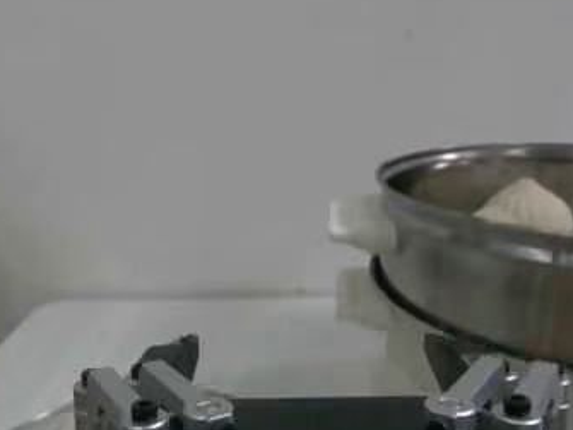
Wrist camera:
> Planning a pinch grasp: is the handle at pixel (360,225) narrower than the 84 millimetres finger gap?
yes
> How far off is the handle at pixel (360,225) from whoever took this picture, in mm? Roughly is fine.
382
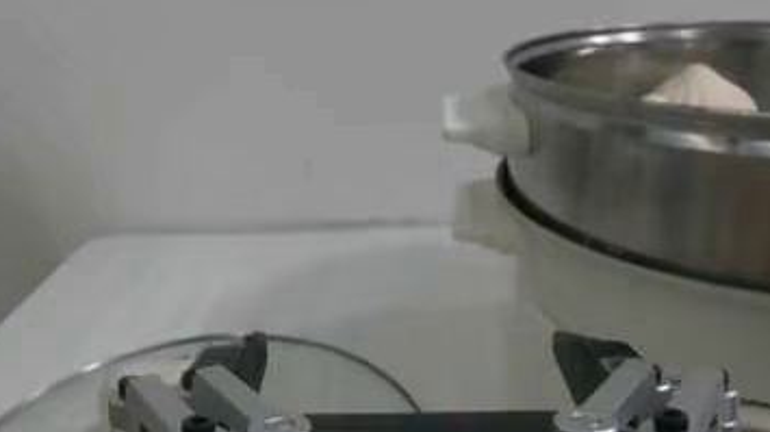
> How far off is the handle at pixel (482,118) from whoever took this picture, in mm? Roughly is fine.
379
